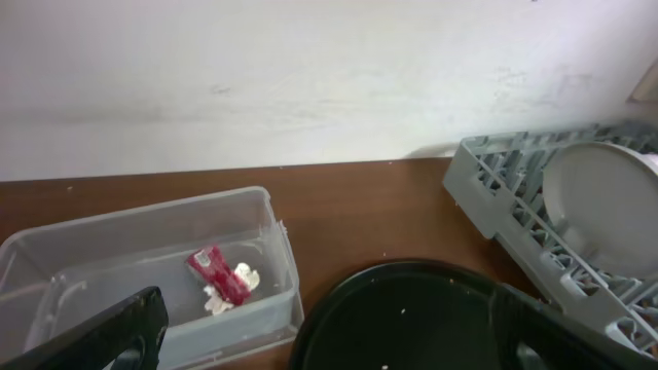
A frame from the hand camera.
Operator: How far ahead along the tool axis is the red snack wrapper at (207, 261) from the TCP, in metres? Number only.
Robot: 0.306
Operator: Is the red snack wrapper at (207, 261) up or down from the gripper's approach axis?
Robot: down
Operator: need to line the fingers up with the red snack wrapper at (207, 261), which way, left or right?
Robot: left
